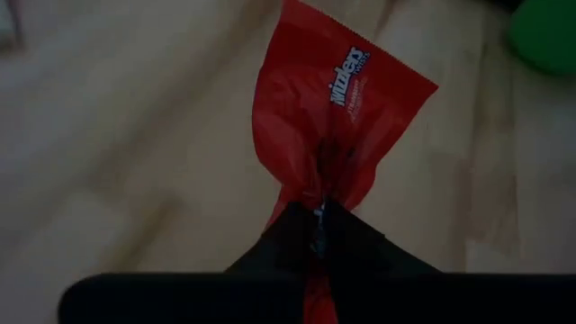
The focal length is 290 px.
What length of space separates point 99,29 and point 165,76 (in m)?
0.083

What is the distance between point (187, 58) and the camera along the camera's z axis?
0.273 m

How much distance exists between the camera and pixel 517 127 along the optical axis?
0.329 m

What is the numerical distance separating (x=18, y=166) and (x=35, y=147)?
0.017 m

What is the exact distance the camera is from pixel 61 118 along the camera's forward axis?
0.216 metres

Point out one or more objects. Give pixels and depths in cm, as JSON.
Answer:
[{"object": "red candy", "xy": [342, 117], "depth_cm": 10.8}]

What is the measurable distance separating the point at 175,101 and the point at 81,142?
0.247 feet

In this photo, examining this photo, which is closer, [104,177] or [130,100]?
[104,177]

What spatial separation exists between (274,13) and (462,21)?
0.288m

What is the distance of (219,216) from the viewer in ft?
0.671

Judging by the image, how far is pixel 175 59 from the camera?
0.269 meters

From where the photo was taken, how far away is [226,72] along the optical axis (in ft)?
0.902

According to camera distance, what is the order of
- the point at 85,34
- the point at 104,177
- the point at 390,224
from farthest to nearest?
the point at 85,34, the point at 390,224, the point at 104,177

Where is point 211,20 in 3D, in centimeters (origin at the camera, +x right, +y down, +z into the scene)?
(-8.4, -15.4, 30.9)

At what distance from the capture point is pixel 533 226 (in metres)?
0.261

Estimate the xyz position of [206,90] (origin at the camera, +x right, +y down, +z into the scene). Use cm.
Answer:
(-7.5, -6.6, 25.9)

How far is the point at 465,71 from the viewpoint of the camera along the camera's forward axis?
1.186 feet
